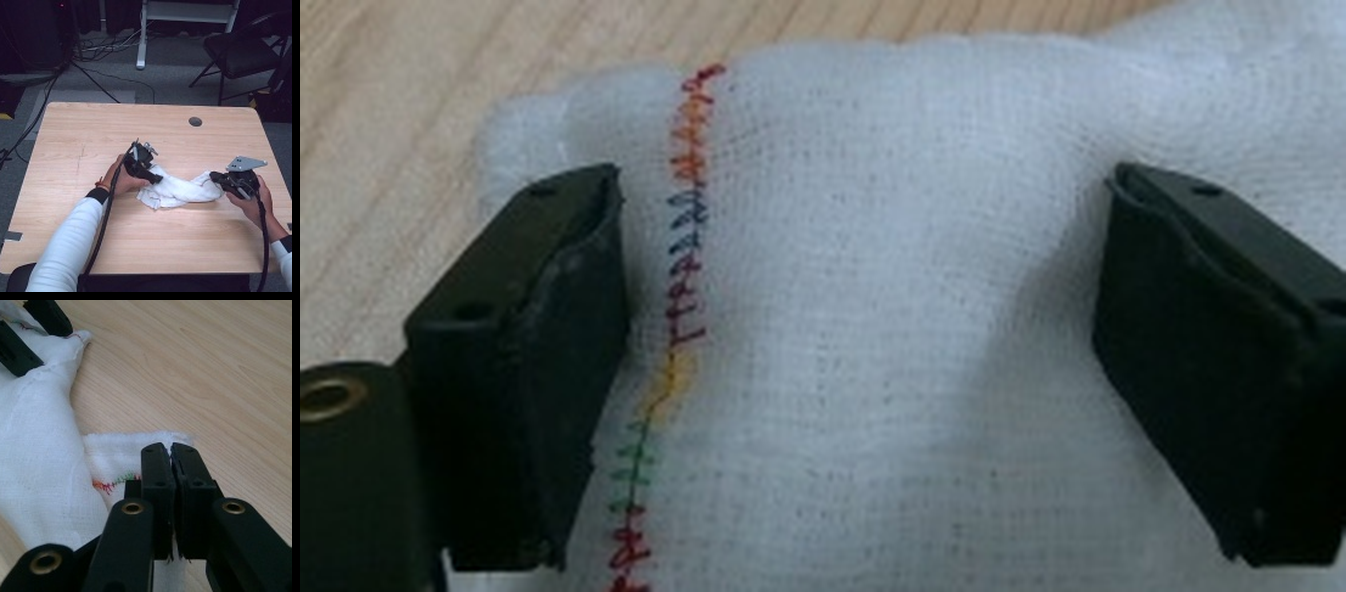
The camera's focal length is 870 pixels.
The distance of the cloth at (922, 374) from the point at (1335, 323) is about 4cm.
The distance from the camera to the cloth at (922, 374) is 9cm.
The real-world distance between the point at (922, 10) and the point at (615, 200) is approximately 6cm.
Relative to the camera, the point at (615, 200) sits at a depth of 9cm.
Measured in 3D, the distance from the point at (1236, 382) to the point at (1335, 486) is 1cm.
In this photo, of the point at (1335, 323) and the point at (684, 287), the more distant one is the point at (684, 287).
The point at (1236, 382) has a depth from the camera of 7cm.
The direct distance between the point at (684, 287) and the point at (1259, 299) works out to 5cm.
